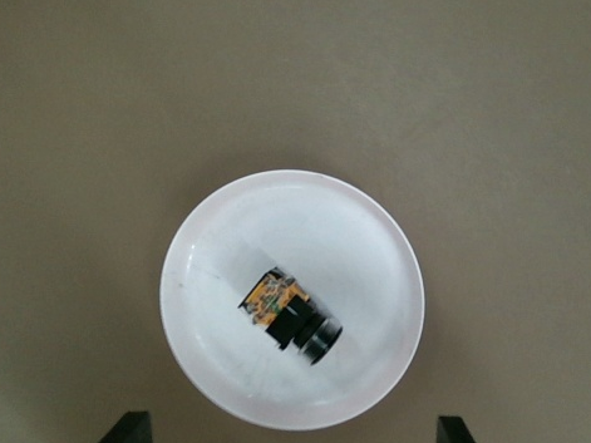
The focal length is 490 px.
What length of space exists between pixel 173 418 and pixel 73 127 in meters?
0.231

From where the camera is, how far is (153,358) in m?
0.374

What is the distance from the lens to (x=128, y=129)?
361mm

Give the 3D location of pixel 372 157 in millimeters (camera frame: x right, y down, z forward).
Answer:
(53, -44, 334)

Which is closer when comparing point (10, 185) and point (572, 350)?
point (572, 350)

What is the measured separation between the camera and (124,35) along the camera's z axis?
1.167ft

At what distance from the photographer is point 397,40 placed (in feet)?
1.067

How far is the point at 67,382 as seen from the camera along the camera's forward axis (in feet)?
1.272

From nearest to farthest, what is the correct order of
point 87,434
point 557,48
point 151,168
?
point 557,48
point 151,168
point 87,434

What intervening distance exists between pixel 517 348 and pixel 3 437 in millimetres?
411

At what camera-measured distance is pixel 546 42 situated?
1.015ft

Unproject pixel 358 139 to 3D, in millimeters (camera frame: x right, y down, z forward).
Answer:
(43, -56, 335)

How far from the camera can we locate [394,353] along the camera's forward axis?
1.088ft

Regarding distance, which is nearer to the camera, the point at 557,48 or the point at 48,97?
the point at 557,48

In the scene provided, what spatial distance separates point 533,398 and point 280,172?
240 mm

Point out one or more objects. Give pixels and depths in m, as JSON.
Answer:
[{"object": "plate", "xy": [235, 360], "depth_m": 0.359}, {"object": "switch", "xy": [291, 315], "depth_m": 0.321}]

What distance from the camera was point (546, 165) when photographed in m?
0.315

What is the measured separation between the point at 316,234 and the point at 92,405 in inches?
8.95
